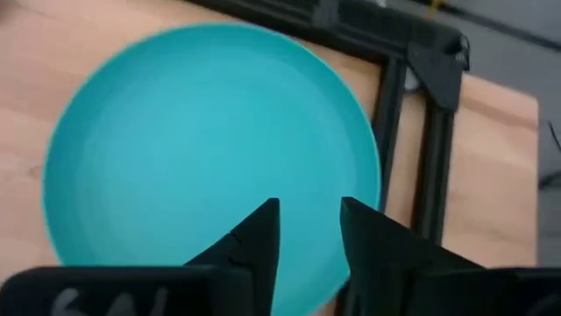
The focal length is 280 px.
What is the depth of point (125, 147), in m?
0.234
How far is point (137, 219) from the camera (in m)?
0.221
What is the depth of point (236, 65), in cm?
25.8
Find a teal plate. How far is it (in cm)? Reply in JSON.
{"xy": [202, 132], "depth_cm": 24.5}
